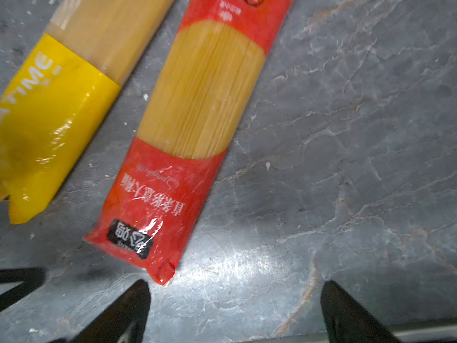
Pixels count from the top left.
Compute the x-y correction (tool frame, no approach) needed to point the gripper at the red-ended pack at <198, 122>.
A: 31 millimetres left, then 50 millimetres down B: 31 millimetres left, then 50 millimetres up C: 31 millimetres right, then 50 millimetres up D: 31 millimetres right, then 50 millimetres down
B
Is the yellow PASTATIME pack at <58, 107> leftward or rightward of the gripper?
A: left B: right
A
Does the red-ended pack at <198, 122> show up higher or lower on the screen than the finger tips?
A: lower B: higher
B
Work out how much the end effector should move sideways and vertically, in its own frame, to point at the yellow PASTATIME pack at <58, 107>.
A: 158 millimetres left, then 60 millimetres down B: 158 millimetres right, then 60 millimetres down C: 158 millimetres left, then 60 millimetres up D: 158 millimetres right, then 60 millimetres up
C
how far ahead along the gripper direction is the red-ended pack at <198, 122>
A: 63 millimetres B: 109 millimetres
B
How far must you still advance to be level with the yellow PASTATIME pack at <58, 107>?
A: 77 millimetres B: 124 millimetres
B
